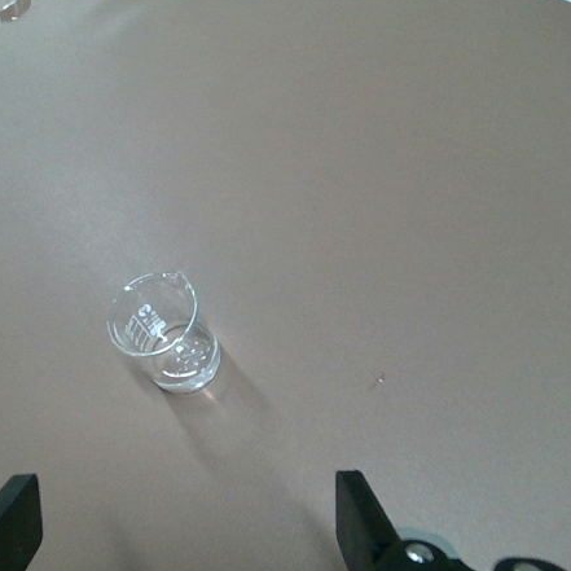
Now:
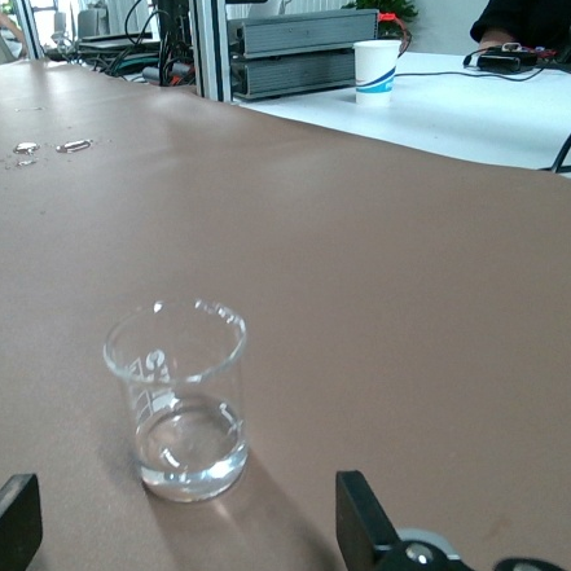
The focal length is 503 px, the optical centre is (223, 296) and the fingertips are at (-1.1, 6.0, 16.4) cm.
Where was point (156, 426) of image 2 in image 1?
[155, 346]
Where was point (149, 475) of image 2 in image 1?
[160, 383]
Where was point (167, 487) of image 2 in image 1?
[174, 387]
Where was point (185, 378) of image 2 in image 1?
[169, 321]
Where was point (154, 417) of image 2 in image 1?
[153, 339]
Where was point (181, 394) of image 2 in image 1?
[168, 326]
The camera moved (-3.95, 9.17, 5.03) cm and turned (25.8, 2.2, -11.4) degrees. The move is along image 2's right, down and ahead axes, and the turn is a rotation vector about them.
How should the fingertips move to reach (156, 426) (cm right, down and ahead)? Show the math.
Same point in image 1: (155, 346)
Lens distortion: small
Without the rotation = (155, 346) rotated by (-25.8, -2.2, 11.4) degrees = (87, 583)
Parallax in y = 583 − 426 = 157 px
Pixels from centre = 583 − 296 = 287 px
Depth = (focal length × move down − pixels from centre × move ahead) / parallax = (503 × 9.17 − 287 × 5.03) / 157 = (4612.51 − 1443.61) / 157 = 3168.9 / 157 = 20.2 cm
Right of the camera = (x − centre x) × depth / focal length = (156 − 223) × 20.2 / 503 = -2.7 cm
Down from the camera = (y − centre y) × depth / focal length = (426 − 296) × 20.2 / 503 = 5.2 cm
From the fingertips = (right, down, depth) − fingertips = (-2.7, 5.2, 20.2) − (-1.1, 6.0, 16.4) = (-1.6, -0.8, 3.8) cm
Is that point where the fingertips would close? no
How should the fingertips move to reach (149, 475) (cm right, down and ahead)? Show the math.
Same point in image 1: (160, 383)
Lens distortion: small
Without the rotation = (160, 383) rotated by (-25.8, -2.2, 11.4) degrees = (80, 635)
Parallax in y = 635 − 475 = 160 px
Pixels from centre = 635 − 296 = 339 px
Depth = (focal length × move down − pixels from centre × move ahead) / parallax = (503 × 9.17 − 339 × 5.03) / 160 = (4612.51 − 1705.17) / 160 = 2907.34 / 160 = 18.2 cm
Right of the camera = (x − centre x) × depth / focal length = (149 − 223) × 18.2 / 503 = -2.7 cm
Down from the camera = (y − centre y) × depth / focal length = (475 − 296) × 18.2 / 503 = 6.5 cm
From the fingertips = (right, down, depth) − fingertips = (-2.7, 6.5, 18.2) − (-1.1, 6.0, 16.4) = (-1.6, 0.5, 1.8) cm
Is that point where the fingertips would close? no
